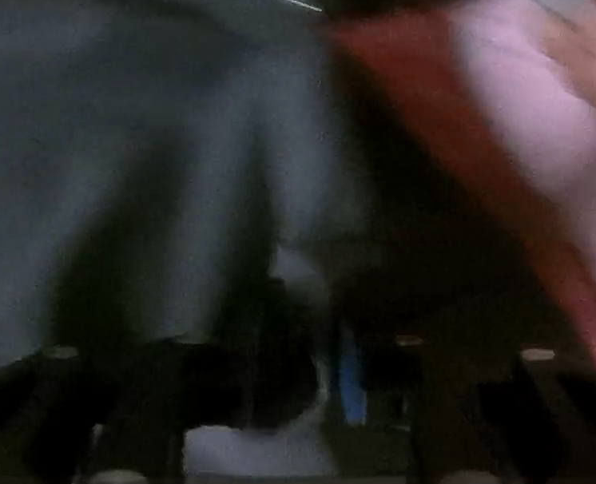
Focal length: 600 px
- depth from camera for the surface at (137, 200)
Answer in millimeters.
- That's 223 mm.
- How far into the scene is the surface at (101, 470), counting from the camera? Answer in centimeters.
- The camera is 6.5 cm from the surface at (101, 470).
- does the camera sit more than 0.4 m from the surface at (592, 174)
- No.
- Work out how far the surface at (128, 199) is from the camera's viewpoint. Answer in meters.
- Roughly 0.221 m from the viewpoint.
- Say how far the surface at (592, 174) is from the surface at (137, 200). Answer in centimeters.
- approx 19.9 cm
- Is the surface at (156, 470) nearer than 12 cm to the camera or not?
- Yes.
